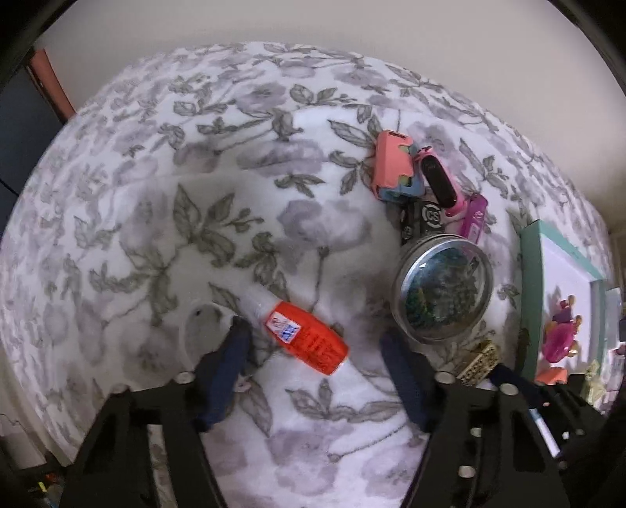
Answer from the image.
Of the two, the surface at (292,83) and the surface at (421,204), the one nearest the camera is the surface at (421,204).
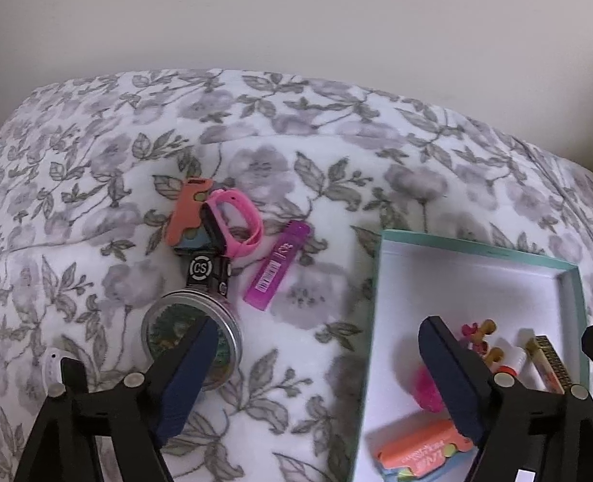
Of the two, the surface at (341,380) and the surface at (364,40), the one nearest the camera is the surface at (341,380).
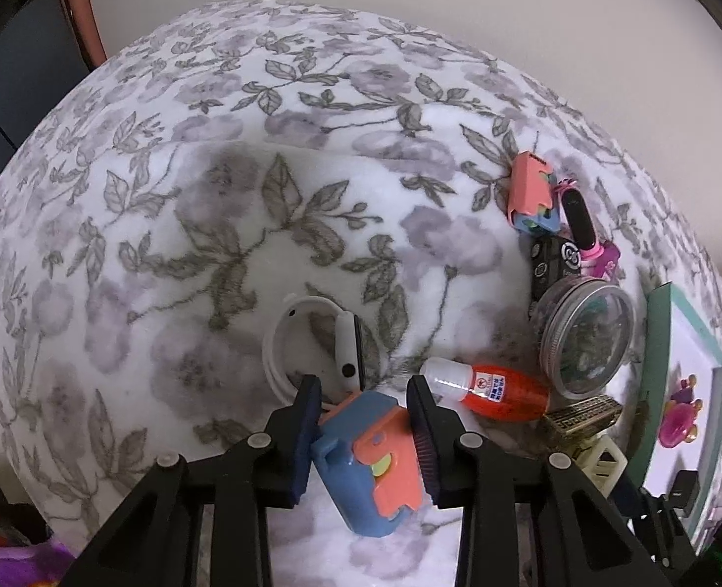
Of the two, the surface at (273,398) and the surface at (416,288), the one nearest the camera is the surface at (273,398).
